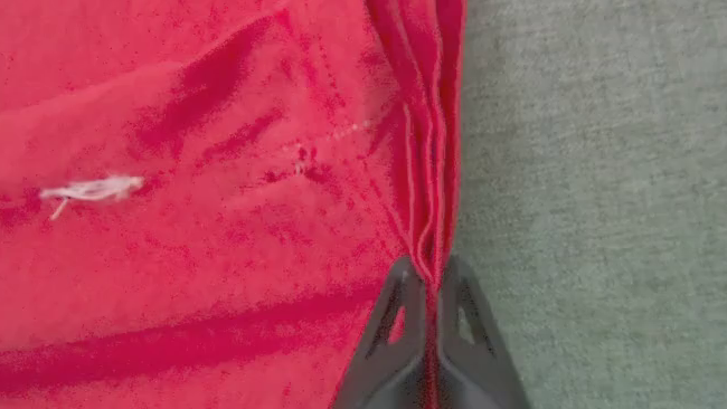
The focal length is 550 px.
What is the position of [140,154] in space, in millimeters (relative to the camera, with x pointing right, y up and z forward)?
(-48, 11, 125)

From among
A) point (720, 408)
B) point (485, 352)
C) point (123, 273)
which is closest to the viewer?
point (485, 352)

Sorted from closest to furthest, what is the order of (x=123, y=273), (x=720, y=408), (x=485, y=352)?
(x=485, y=352)
(x=720, y=408)
(x=123, y=273)

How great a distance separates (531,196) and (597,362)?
0.119 feet

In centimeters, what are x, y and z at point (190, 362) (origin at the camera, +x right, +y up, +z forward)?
(-3.8, -3.5, 12.8)

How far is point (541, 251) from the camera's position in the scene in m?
0.110

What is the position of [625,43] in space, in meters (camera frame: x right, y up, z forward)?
(0.052, 0.032, 0.104)

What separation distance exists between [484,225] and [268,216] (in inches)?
1.75

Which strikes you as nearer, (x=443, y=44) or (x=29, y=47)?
(x=443, y=44)

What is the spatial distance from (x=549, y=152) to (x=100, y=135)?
0.095 meters

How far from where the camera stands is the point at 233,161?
120 mm

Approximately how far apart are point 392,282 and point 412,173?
2.3 cm

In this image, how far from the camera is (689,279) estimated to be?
101mm

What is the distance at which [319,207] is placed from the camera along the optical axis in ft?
0.367

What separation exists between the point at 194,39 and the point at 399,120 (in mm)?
51

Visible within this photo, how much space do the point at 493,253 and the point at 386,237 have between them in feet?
0.076

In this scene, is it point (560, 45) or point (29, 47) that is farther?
point (29, 47)

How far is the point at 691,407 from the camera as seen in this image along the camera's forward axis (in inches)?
4.01

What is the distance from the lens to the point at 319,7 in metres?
0.111

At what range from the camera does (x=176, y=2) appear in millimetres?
127

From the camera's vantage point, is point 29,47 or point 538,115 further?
point 29,47

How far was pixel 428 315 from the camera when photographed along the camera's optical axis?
8.8cm

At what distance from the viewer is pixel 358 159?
107 mm
